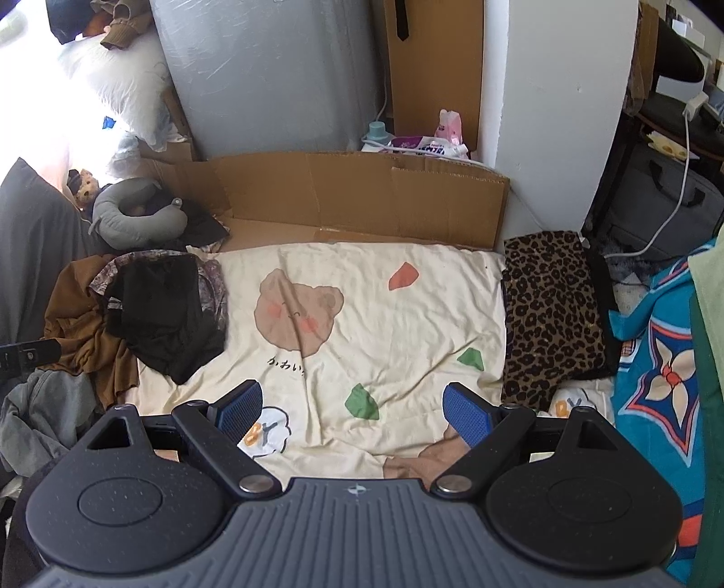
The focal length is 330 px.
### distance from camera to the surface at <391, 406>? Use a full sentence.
The range from the camera to the surface at <391, 406> is 55.4 cm.

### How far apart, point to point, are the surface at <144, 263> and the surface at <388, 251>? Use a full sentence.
The estimated distance from the surface at <388, 251> to the surface at <144, 263> is 59.4 cm.

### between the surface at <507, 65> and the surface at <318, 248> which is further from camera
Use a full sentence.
Measured from the camera, the farther of the surface at <507, 65> and the surface at <318, 248> is the surface at <318, 248>.

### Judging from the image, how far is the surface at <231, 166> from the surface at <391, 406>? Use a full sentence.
The estimated distance from the surface at <391, 406> to the surface at <231, 166> is 72.6 cm.

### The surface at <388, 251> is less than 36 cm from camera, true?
No

